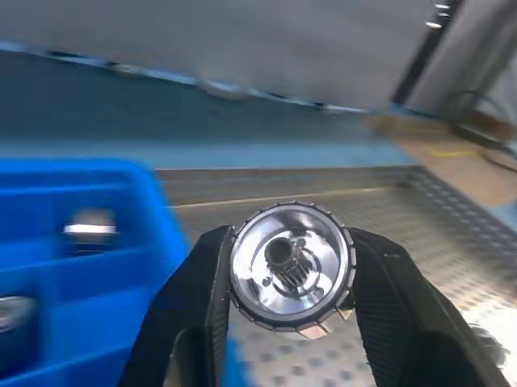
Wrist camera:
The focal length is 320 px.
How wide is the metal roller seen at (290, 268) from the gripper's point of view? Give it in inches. About 1.4 in, judging by the image.
